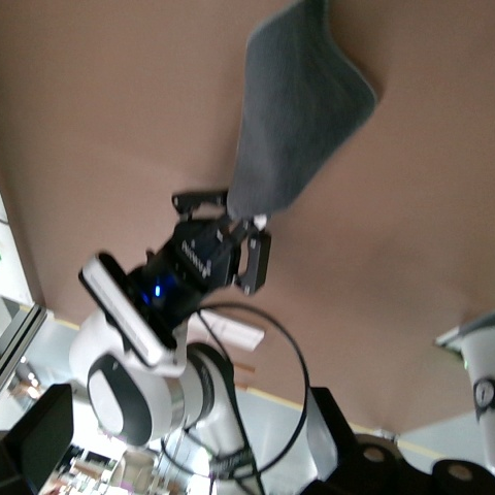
- How far are the gripper fingertips from the grey cloth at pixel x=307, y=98 (centimetres)?
- The grey cloth sits 38.0 centimeters from the gripper's fingertips.
